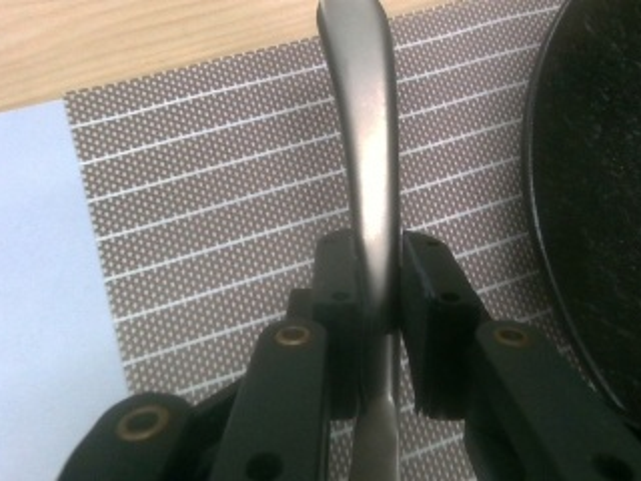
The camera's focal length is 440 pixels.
- For the log: distance between the metal handle at (367, 151) and the point at (261, 47)?
- 3.2 inches
- What distance separates the striped mat at (213, 219) from the camera?
- 5.4 inches
- What distance is the metal handle at (367, 151) from the camera at?
- 3.7 inches
- Say the depth of the point at (109, 171).
- 5.5 inches
- Would you say the point at (261, 47) or the point at (595, 261) is farther from the camera?
- the point at (261, 47)
- What is the distance between the camera and the point at (245, 201)?
- 5.5 inches
